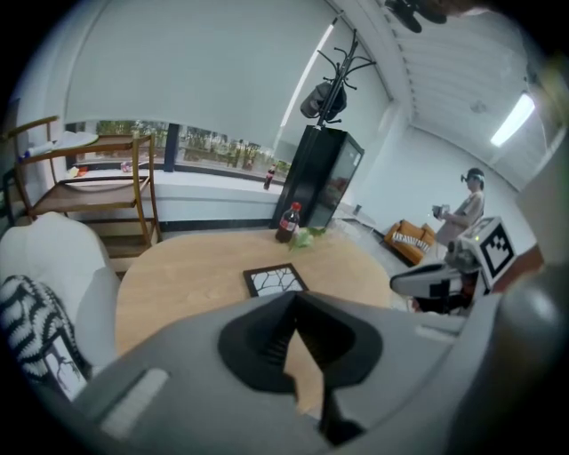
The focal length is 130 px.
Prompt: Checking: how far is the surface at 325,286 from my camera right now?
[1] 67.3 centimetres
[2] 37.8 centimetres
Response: [2] 37.8 centimetres

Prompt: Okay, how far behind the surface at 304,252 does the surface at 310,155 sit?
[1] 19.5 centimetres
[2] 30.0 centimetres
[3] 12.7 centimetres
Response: [2] 30.0 centimetres

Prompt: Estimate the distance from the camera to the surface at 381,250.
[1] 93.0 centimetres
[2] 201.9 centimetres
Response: [2] 201.9 centimetres

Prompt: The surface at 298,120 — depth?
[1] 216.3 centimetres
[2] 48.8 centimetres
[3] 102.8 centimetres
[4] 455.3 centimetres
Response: [3] 102.8 centimetres

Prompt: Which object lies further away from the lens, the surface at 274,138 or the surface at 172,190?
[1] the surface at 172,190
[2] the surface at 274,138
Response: [2] the surface at 274,138

